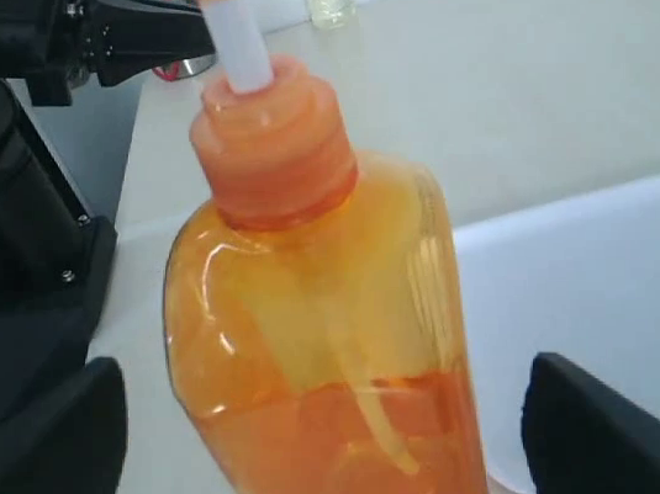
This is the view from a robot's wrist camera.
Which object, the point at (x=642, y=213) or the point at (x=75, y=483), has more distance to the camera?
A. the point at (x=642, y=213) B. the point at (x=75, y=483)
A.
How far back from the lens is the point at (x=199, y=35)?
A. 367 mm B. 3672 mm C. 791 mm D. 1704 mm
A.
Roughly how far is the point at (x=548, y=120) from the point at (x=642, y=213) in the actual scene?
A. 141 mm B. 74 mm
A.
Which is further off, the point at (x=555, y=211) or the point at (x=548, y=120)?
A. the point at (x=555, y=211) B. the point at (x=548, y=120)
B.
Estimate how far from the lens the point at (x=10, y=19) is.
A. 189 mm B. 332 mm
B.
